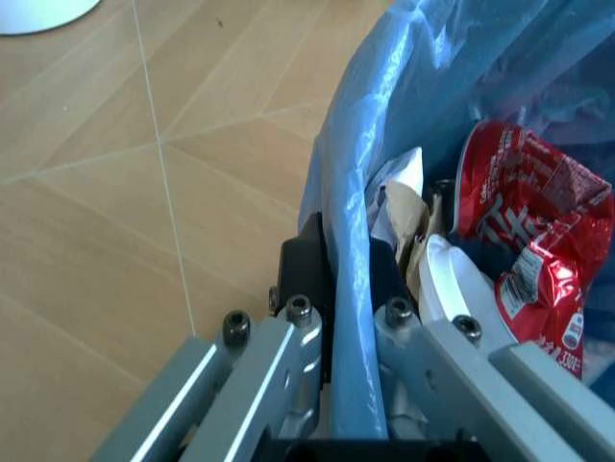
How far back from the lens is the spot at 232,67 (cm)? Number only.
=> 71.1
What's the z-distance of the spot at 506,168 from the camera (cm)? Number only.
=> 17.2
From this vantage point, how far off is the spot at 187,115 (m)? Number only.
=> 0.625
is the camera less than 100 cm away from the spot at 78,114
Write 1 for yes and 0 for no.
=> 1
